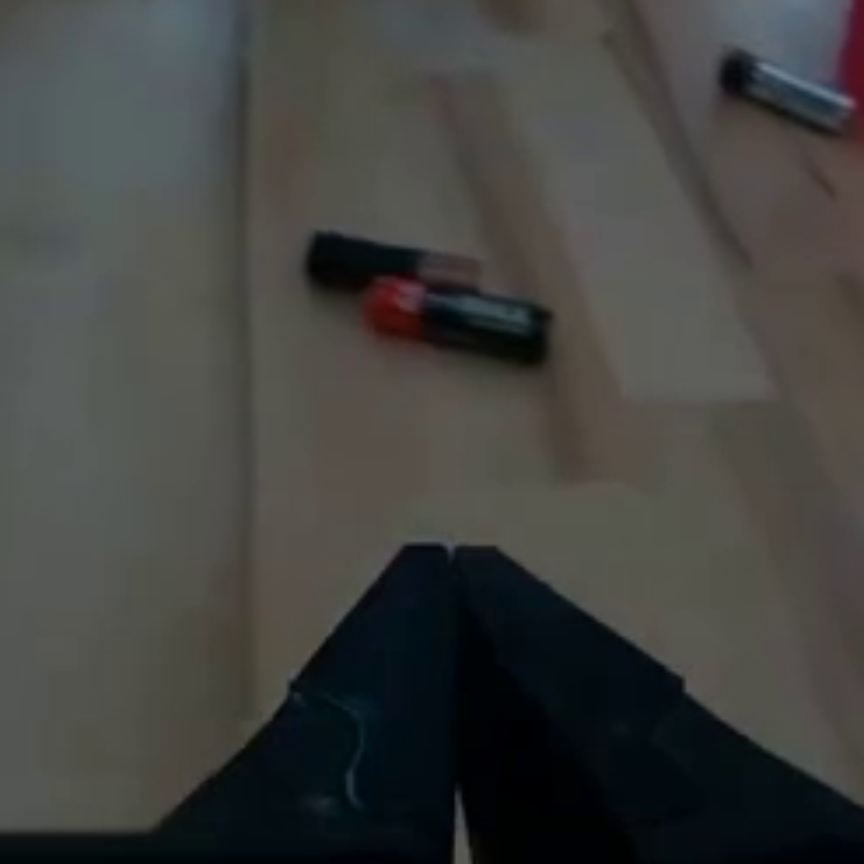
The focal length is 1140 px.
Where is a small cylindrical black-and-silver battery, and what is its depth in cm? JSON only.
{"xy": [813, 103], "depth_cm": 38.2}
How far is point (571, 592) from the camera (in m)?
0.244
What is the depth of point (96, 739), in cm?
21.8
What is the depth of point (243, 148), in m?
0.374
